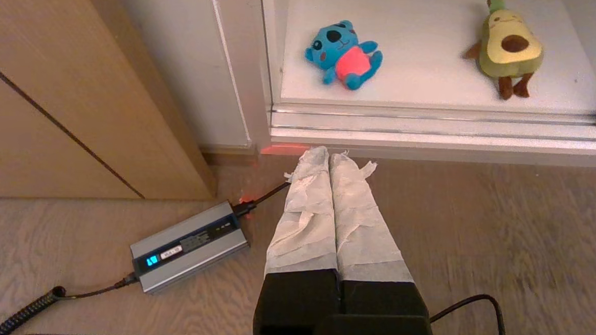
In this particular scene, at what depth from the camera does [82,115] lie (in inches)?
17.45

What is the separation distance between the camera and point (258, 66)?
1.754 feet

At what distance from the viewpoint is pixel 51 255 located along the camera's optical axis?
692 mm

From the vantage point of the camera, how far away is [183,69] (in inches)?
20.66

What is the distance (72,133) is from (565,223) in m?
0.978

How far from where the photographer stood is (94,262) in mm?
688

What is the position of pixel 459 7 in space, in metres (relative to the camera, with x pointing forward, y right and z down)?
(0.914, 0.438, -0.436)

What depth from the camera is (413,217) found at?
29.24 inches

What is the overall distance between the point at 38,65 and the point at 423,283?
72.1cm

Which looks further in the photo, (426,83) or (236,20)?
(426,83)

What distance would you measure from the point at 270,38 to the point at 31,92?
38.3 cm

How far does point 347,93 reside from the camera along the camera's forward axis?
78.5 centimetres

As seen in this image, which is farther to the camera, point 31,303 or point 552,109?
point 552,109

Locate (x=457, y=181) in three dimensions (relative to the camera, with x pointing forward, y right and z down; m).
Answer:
(0.781, 0.373, 0.032)

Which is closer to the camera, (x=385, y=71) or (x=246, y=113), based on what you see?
(x=246, y=113)

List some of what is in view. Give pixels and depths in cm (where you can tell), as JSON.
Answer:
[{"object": "ribbed metal floor track", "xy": [426, 125], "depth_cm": 76.2}, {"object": "grey box", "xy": [189, 246], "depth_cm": 65.4}, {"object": "black cable", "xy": [245, 208]}, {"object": "brown wooden side boards", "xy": [58, 97], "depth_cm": 40.7}, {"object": "wooden floor", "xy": [477, 226], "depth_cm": 73.5}]

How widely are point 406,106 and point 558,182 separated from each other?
0.403m

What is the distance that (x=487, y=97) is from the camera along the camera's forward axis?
786 mm
